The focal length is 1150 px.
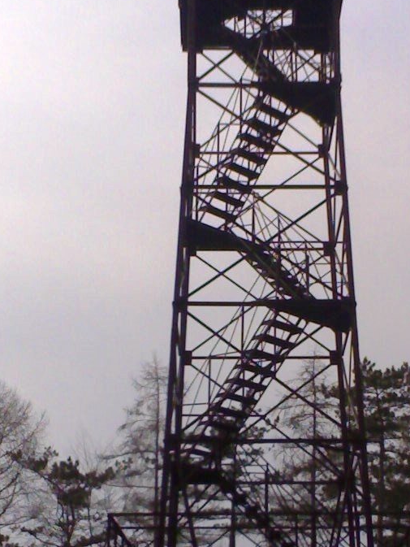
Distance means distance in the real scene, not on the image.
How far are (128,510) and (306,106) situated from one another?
12.5 metres

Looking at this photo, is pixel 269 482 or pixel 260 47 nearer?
pixel 269 482

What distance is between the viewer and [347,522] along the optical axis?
713 inches

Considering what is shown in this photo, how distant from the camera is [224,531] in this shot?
85.3 ft

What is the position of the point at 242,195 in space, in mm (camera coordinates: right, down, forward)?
(650, -1323, 20040)

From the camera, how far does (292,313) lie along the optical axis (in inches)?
744

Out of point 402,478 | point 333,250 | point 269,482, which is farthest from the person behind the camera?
point 402,478

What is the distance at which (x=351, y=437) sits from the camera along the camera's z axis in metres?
18.7

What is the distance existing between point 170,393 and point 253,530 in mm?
2870

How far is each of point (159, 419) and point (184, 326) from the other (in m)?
11.6

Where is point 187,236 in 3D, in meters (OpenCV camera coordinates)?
(-0.28, -0.60, 19.72)

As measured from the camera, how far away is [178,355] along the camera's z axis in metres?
18.8

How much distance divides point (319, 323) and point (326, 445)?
2.20m

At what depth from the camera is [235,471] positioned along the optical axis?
61.8 feet

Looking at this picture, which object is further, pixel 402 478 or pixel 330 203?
pixel 402 478

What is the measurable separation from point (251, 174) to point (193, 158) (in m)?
1.04

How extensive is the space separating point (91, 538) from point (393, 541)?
343 inches

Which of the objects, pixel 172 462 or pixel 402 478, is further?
pixel 402 478

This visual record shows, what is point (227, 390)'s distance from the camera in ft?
60.5

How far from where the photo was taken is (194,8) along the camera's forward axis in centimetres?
2121

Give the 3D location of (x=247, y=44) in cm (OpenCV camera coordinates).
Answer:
(79, -413, 2148)

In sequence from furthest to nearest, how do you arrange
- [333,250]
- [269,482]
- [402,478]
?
[402,478], [333,250], [269,482]

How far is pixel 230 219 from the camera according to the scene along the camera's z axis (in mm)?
19886
